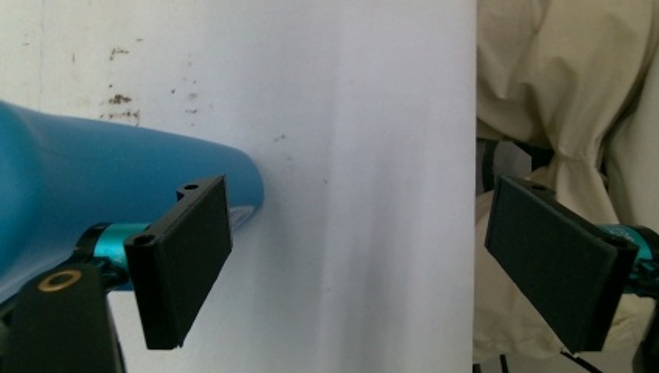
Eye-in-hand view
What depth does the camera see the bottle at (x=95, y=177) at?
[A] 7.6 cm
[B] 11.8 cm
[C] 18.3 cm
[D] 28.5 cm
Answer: [A] 7.6 cm
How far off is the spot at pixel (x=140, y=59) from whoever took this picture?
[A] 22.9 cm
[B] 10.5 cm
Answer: [A] 22.9 cm
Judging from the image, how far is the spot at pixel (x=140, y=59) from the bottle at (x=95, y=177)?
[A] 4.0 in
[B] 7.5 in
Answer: [B] 7.5 in
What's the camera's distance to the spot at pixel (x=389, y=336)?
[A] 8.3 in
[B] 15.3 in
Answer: [A] 8.3 in
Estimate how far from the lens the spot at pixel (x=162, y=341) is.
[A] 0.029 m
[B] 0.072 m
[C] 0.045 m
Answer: [B] 0.072 m
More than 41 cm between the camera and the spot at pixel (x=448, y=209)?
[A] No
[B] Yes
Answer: [A] No
